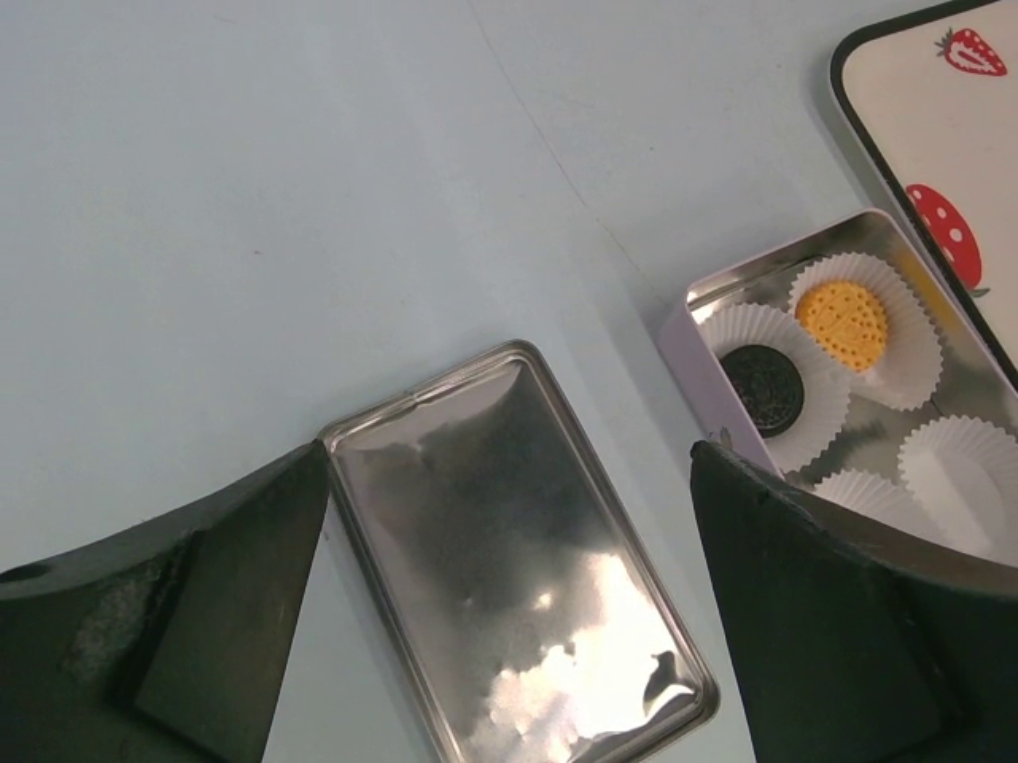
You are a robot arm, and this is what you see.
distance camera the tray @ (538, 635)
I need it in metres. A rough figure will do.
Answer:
around 0.28 metres
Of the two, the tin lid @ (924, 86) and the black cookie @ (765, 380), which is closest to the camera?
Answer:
the black cookie
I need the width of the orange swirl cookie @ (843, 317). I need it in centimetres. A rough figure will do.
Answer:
around 5 centimetres
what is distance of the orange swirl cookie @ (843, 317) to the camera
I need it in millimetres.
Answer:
around 308 millimetres
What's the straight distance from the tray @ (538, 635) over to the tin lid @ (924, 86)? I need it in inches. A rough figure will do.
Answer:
around 15 inches
